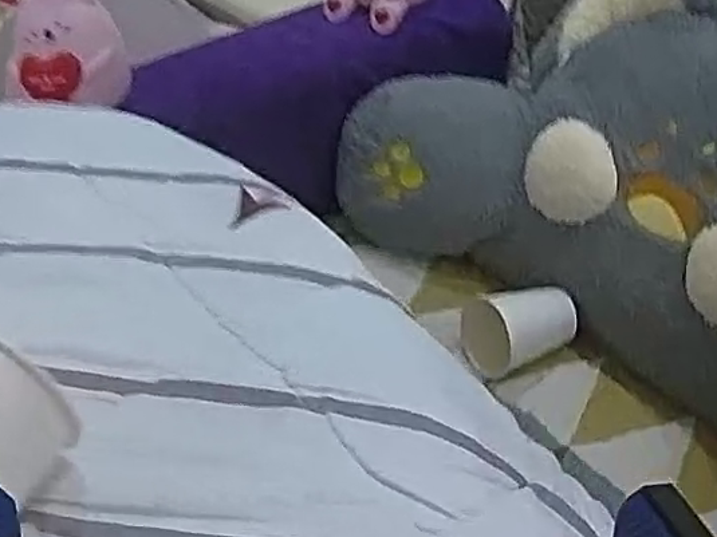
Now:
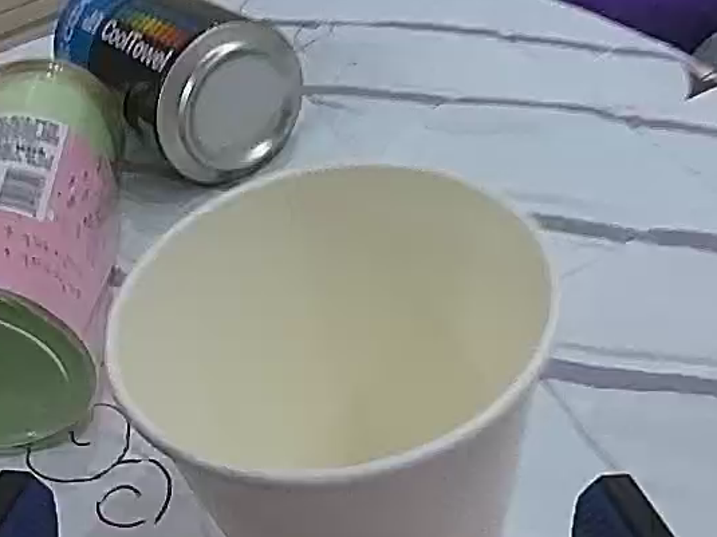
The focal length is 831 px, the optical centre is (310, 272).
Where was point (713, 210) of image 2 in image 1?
[223, 354]
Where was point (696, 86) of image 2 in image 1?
[245, 211]
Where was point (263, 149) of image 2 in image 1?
out of view
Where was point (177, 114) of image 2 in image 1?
out of view
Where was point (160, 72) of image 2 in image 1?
out of view
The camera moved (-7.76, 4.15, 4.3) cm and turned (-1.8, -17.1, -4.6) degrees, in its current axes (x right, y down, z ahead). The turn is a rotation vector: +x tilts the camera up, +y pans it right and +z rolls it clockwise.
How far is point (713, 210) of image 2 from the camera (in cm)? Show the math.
Same point in image 1: (223, 354)
Lens distortion: too large to triangulate
Depth ≈ 25.1 cm
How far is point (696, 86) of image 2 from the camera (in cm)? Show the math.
Same point in image 1: (245, 211)
Lens distortion: too large to triangulate
Depth ≈ 31.1 cm
